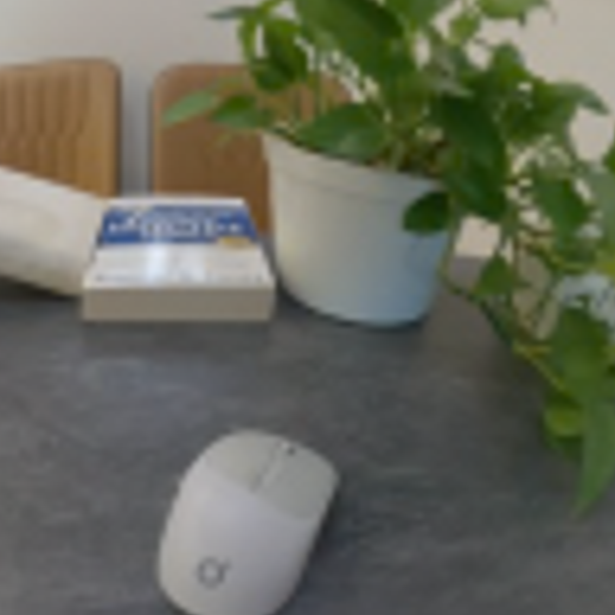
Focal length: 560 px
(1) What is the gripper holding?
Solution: Nothing that can be seen
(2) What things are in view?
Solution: A computer mouse, a potted plant, a white and blue box, a white object at the left edge, a grey table and two brown chairs are in view.
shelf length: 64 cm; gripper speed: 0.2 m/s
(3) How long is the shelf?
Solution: 64 cm
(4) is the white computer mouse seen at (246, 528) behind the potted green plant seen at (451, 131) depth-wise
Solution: Nope.
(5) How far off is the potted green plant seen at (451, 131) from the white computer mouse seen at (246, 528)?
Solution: The estimated distance from the potted green plant seen at (451, 131) to the white computer mouse seen at (246, 528) is 23.8 cm.
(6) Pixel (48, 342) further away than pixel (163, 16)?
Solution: Nope.
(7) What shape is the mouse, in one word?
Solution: Oval
